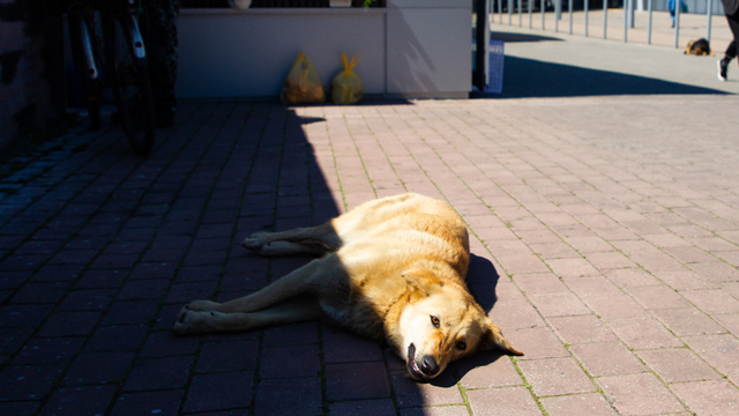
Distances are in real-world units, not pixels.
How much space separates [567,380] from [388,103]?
800 cm

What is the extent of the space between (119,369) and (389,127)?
5.98 metres

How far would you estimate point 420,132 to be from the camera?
316 inches

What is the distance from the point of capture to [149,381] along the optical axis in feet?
8.69

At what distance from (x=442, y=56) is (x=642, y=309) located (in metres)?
7.85

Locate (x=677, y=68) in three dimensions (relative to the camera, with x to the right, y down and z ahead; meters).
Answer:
(6.96, -3.15, 14.46)

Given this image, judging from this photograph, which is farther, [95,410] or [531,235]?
[531,235]

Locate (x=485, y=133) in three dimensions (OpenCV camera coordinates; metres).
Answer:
(1.44, -0.92, 7.94)

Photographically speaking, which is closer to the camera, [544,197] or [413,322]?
[413,322]

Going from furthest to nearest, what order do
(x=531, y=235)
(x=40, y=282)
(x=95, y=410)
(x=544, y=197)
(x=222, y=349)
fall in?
(x=544, y=197) > (x=531, y=235) > (x=40, y=282) > (x=222, y=349) > (x=95, y=410)

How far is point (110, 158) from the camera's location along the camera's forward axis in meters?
6.30

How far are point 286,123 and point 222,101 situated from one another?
2.22 m

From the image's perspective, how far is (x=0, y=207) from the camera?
4.78 meters

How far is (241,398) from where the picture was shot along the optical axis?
100 inches

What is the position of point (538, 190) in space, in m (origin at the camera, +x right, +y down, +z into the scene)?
(1.46, -0.15, 5.53)

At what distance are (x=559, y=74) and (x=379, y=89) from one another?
17.2 feet

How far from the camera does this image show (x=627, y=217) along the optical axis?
479 centimetres

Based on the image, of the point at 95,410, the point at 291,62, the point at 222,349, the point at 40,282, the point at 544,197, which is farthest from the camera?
the point at 291,62

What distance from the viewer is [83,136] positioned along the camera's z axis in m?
7.18

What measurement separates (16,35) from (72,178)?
224cm

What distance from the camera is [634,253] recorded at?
409 cm

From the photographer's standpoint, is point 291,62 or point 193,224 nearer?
point 193,224

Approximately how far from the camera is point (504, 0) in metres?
33.0
